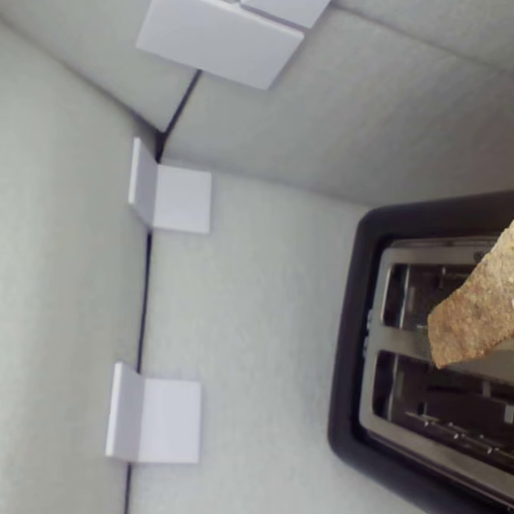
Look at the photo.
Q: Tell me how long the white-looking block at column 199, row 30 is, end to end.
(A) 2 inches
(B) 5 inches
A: B
